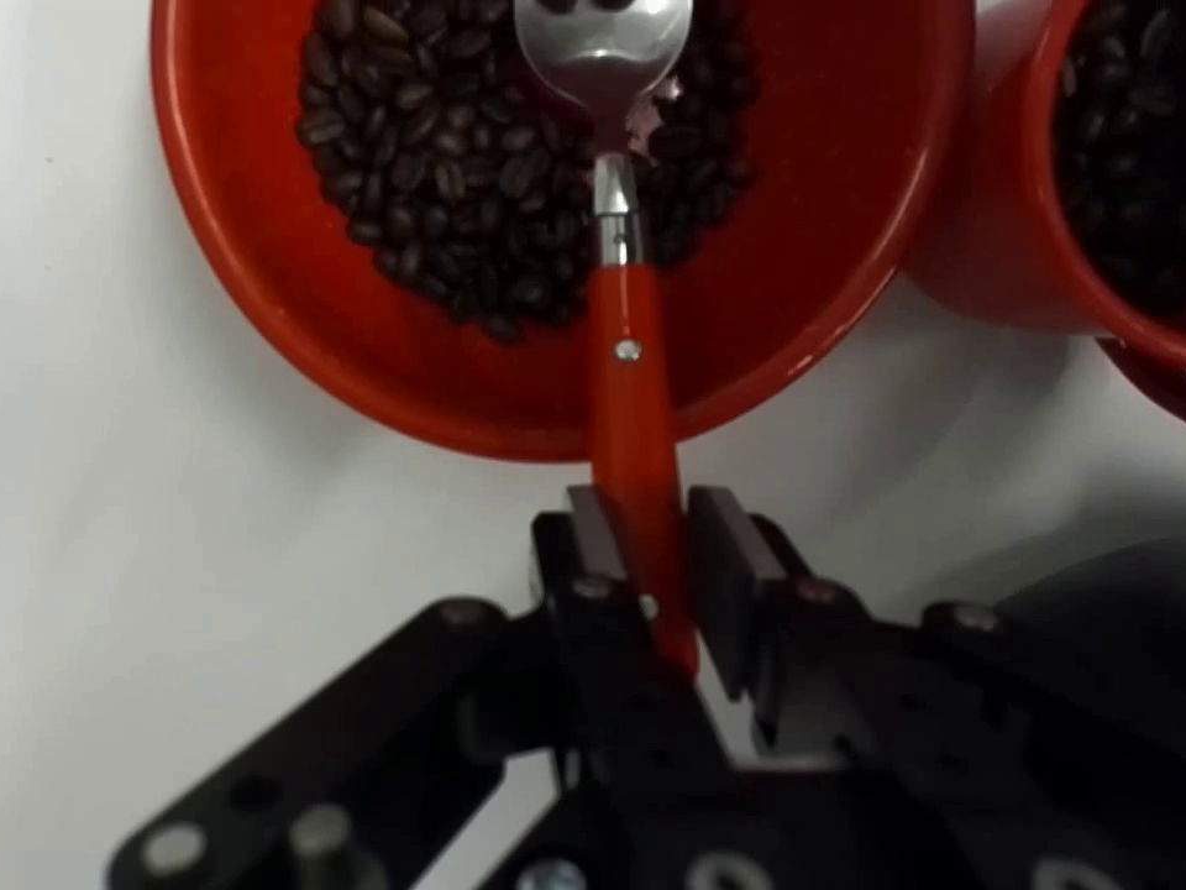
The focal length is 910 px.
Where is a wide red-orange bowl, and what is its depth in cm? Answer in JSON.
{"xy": [850, 121], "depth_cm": 19.6}
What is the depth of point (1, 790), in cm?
26.8
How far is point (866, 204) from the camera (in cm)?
19.0
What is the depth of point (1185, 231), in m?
0.196
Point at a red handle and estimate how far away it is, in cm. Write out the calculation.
Pixel: (630, 391)
Edges: (593, 474), (677, 466)
Size in the image = √((677 − 593)² + (474 − 466)²) = 84 px
Actual size ≈ 1.6 cm
Distance = focal length × actual size ÷ size in the image = 910 × 1.6 ÷ 84 = 17.3 cm
